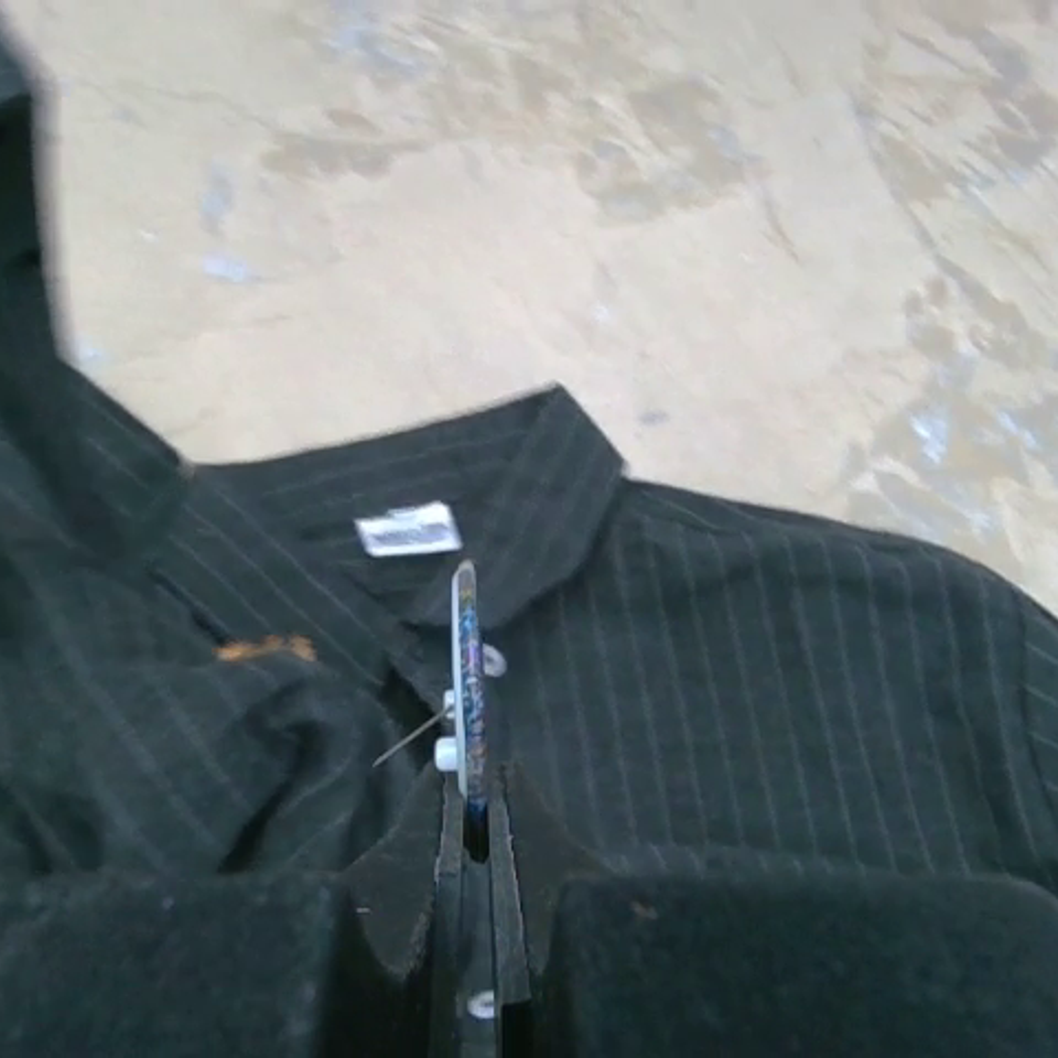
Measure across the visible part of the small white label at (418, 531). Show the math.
Physical span ≈ 3.4 cm
Endpoints: (363, 542), (454, 525)
Apparent span = √((454 − 363)² + (542 − 525)²) = 93 px
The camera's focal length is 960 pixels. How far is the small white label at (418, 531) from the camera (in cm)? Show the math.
Depth = focal length × physical span / apparent span = 960 × 3.4 / 93 = 35.1 cm
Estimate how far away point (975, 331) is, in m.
0.391
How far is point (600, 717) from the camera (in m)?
0.325
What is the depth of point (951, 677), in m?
0.323
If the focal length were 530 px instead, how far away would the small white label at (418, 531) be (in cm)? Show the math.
Depth = focal length × physical span / apparent span = 530 × 3.4 / 93 = 19.4 cm
